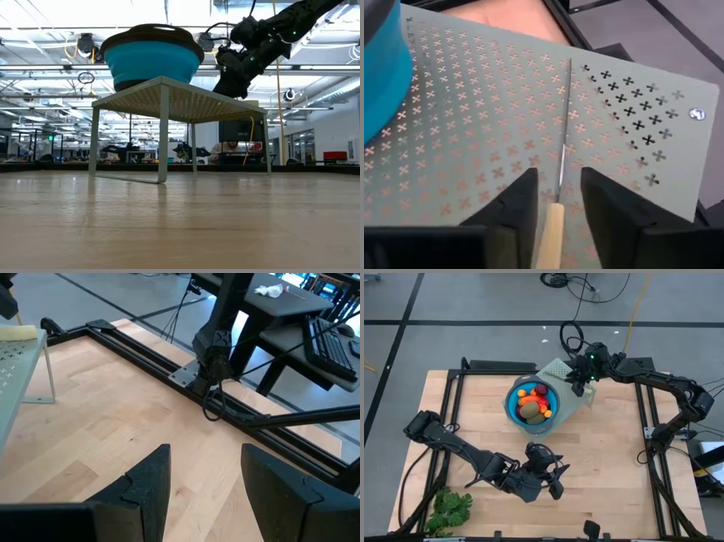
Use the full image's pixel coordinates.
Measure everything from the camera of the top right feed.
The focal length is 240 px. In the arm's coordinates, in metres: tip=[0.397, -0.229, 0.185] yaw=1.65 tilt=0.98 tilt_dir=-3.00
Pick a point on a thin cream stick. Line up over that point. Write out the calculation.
Thin cream stick: at (554, 223)
Where the gripper would land: (559, 201)
Offset right in the picture ≈ -0.004 m
Offset up in the picture ≈ -0.012 m
Picture right, in the arm's axes = (cos(yaw), sin(yaw)) = (cos(1.65), sin(1.65)) = (-0.079, 0.997)
Picture up, in the arm's axes = (-sin(yaw), cos(yaw)) = (-0.997, -0.079)
Move = offset right × picture right + offset up × picture up = -0.004 × (-0.079, 0.997) + (-0.012) × (-0.997, -0.079) = (0.012, -0.003) m
Target = tip + move = (0.397, -0.229) + (0.012, -0.003) = (0.409, -0.232) m
Distance to move = √(0.012² + (-0.003)²) = 0.012 m
Lined up to begin with (within 0.02 m)? 0.012 < 0.02, so yes
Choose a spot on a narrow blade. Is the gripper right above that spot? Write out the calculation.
Narrow blade: at (563, 135)
Where the gripper would land: (559, 201)
Offset right in the picture ≈ 0.005 m
Offset up in the picture ≈ 0.043 m
Picture right, in the arm's axes = (cos(yaw), sin(yaw)) = (cos(1.65), sin(1.65)) = (-0.079, 0.997)
Picture up, in the arm's axes = (-sin(yaw), cos(yaw)) = (-0.997, -0.079)
Move = offset right × picture right + offset up × picture up = 0.005 × (-0.079, 0.997) + 0.043 × (-0.997, -0.079) = (-0.043, 0.002) m
Target = tip + move = (0.397, -0.229) + (-0.043, 0.002) = (0.354, -0.227) m
Distance to move = √((-0.043)² + 0.002²) = 0.043 m
Lined up (within 0.02 m)? 0.043 ≥ 0.02, so no
